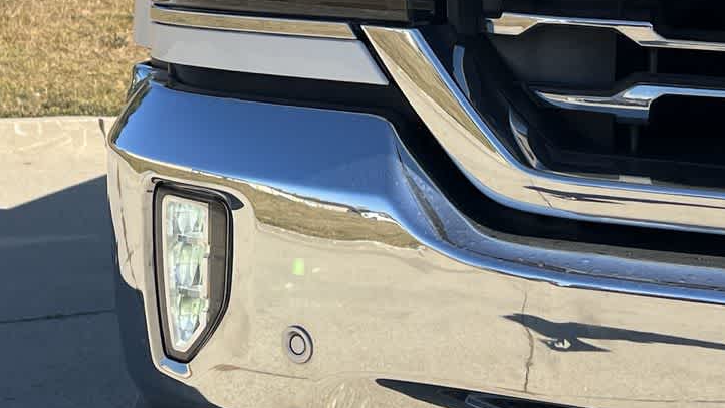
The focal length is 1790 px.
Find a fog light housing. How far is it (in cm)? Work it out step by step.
Location: (190, 266)
Edge pixels: (188, 361), (192, 191)
Apparent size = √((192 − 188)² + (361 − 191)²) = 170 px
Actual size ≈ 20.1 cm
Distance = focal length × actual size / apparent size = 1790 × 20.1 / 170 = 211.6 cm
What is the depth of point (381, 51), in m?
2.091
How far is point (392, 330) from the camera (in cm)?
199.5
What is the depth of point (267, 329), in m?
2.049
